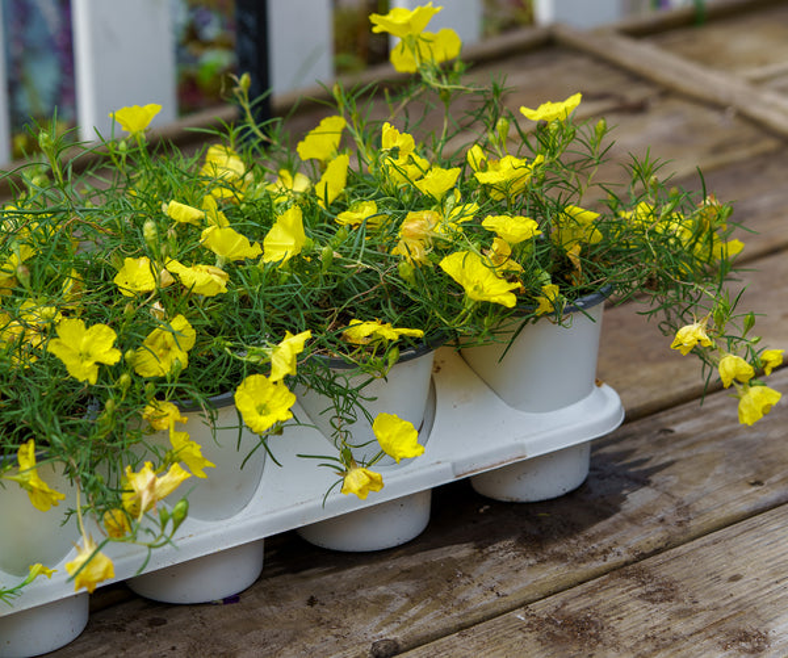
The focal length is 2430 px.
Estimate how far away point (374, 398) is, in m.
1.224
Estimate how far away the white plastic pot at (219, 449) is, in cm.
120.1
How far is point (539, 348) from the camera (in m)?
1.281
